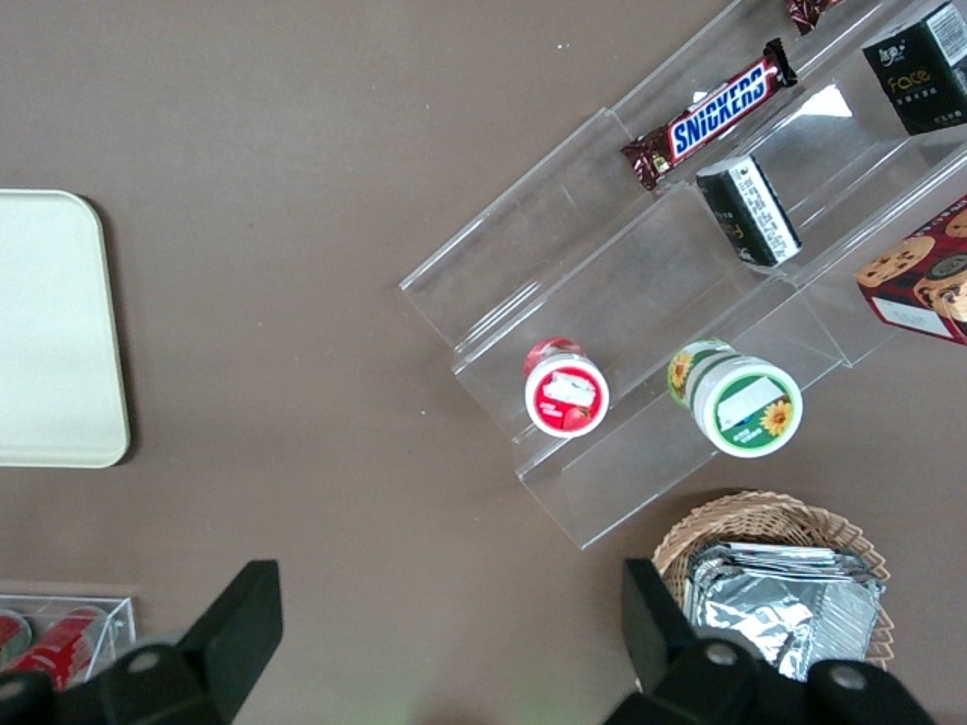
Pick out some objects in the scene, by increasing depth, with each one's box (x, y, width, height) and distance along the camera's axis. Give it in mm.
red cookie box: [855, 195, 112, 149], 328 mm
small black box: [863, 3, 104, 131], 369 mm
small black box: [697, 156, 104, 111], 382 mm
candy bar: [623, 39, 173, 150], 469 mm
silver foil package: [684, 544, 200, 137], 527 mm
clear acrylic display rack: [400, 0, 567, 547], 528 mm
wicker basket: [653, 492, 240, 177], 531 mm
red soda can: [6, 607, 100, 83], 552 mm
white plastic tray: [0, 190, 128, 278], 566 mm
clear plastic bin: [0, 595, 137, 89], 609 mm

